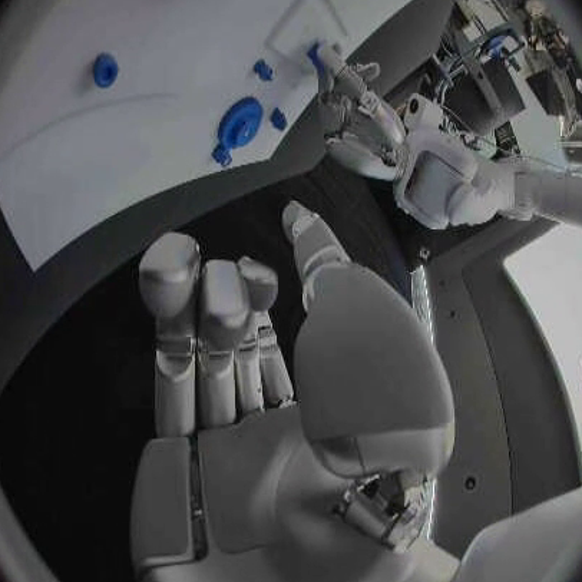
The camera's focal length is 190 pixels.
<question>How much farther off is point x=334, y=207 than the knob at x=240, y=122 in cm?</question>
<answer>132cm</answer>
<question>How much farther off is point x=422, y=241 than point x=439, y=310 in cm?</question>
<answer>46cm</answer>
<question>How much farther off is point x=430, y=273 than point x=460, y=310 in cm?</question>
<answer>61cm</answer>
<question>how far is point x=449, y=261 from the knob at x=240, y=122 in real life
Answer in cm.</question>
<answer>279cm</answer>
